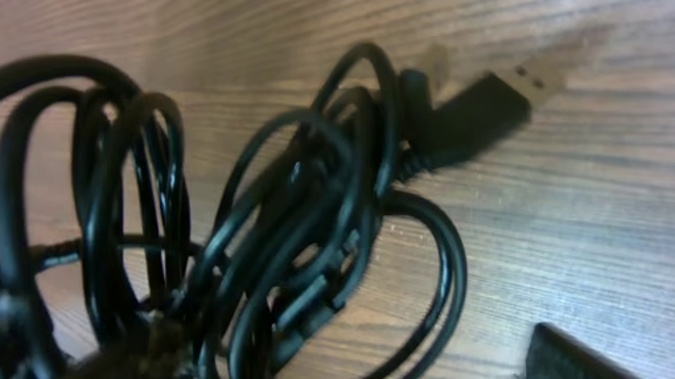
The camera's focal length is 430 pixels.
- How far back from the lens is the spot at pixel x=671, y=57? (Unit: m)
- 0.170 m
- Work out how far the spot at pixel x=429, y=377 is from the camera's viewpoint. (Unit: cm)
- 30.0 cm
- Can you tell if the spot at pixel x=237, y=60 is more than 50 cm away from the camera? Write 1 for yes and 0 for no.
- 0
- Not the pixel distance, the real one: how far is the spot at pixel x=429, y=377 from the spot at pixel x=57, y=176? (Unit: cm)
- 49.4 cm
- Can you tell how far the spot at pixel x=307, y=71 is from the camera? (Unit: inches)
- 10.9 in
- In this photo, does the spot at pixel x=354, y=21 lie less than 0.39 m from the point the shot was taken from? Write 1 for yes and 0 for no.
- 1
